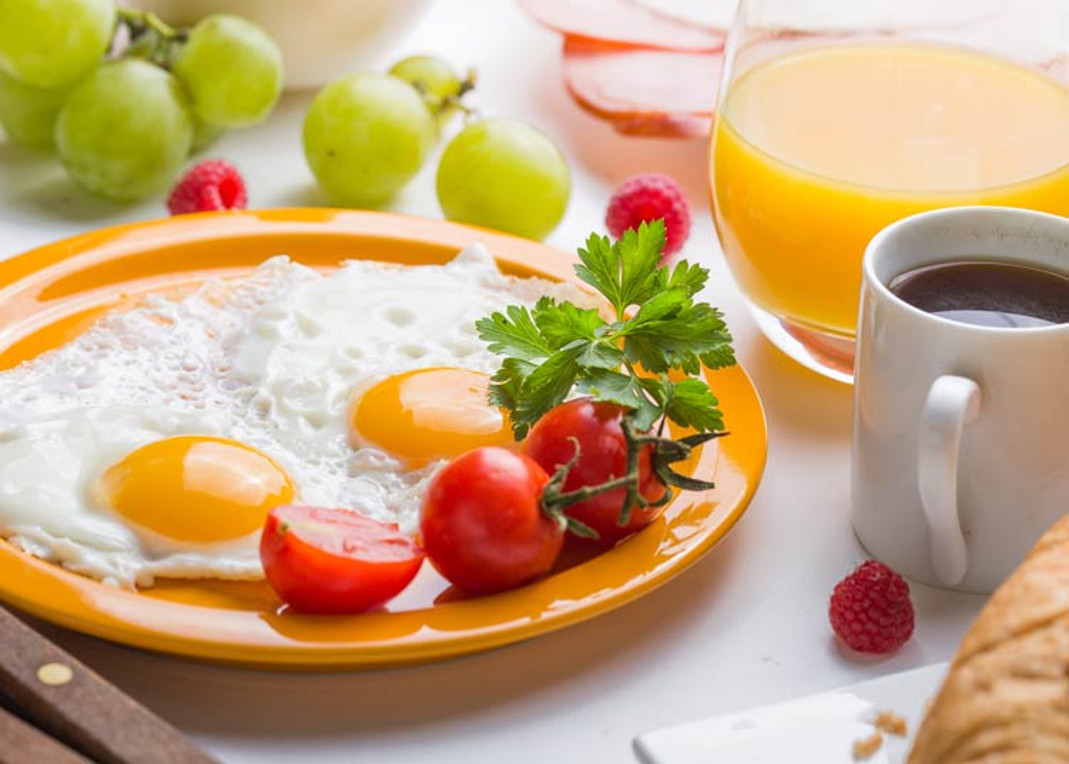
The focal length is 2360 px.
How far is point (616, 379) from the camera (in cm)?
48.1
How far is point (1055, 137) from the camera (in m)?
0.536
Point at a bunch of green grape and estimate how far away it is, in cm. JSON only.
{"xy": [406, 133], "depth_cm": 62.5}
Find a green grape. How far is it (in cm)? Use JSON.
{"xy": [124, 130], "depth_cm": 61.5}
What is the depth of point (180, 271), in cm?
57.7
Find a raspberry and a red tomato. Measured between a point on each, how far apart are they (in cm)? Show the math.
Raspberry: pixel (873, 609), depth ≈ 46.5 cm
Red tomato: pixel (335, 559), depth ≈ 44.7 cm
Difference across the image ≈ 10.5 cm
Depth difference = 46.5 - 44.7 = 1.8 cm
Total distance = √(difference across the image² + depth difference²) = √(10.5² + 1.8²) = 10.7 cm
